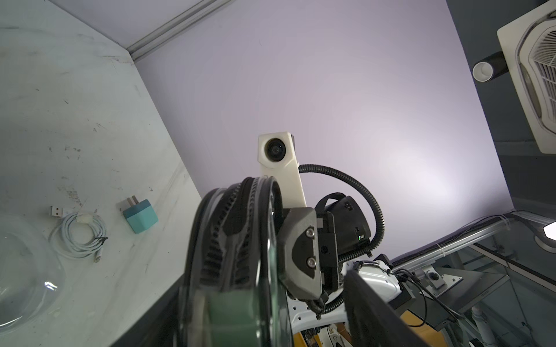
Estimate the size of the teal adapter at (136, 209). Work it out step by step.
True size ~ 6.7 cm
Edge pixels: (129, 198), (148, 228)
Size in the image = sqrt((148 - 129)**2 + (228 - 198)**2) = 36 px
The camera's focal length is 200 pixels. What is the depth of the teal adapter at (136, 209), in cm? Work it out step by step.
Distance = focal length * true size / size in the image = 200 * 6.7 / 36 = 37.2 cm
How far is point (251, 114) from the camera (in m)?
0.669
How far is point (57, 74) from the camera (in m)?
0.342
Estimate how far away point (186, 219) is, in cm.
51.6
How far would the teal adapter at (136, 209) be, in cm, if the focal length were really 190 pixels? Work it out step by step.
Distance = focal length * true size / size in the image = 190 * 6.7 / 36 = 35.4 cm
